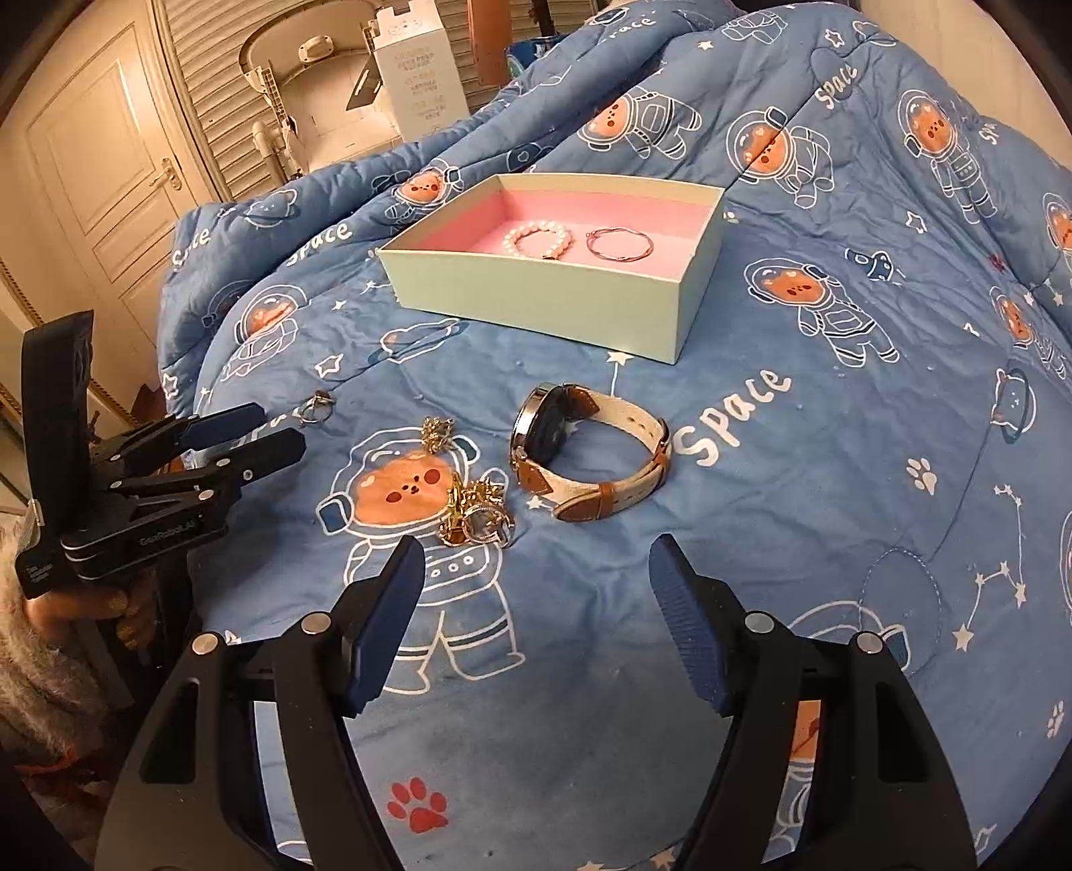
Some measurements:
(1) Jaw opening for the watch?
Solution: 6.1 cm.
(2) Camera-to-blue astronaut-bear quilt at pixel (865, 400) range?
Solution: 15.9 cm.
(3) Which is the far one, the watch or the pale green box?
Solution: The pale green box.
